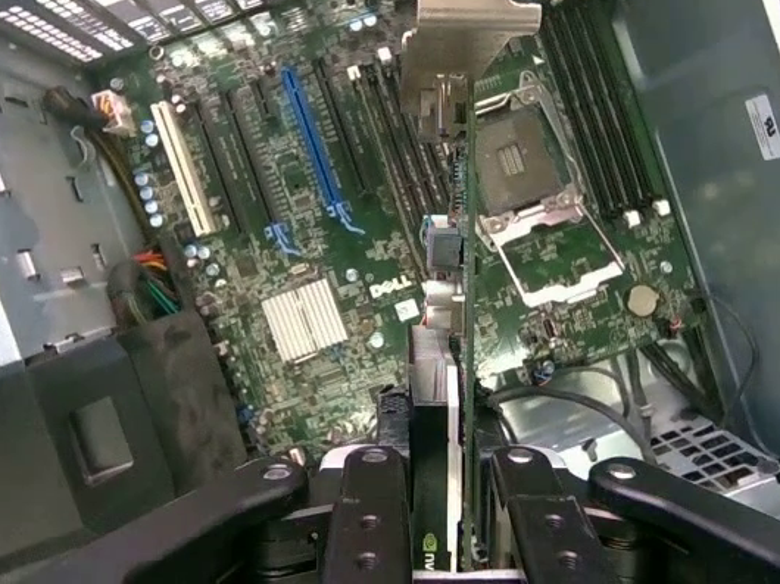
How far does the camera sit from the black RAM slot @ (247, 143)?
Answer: Estimated at 0.368 m.
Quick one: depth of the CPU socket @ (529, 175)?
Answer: The CPU socket @ (529, 175) sits about 0.371 m away.
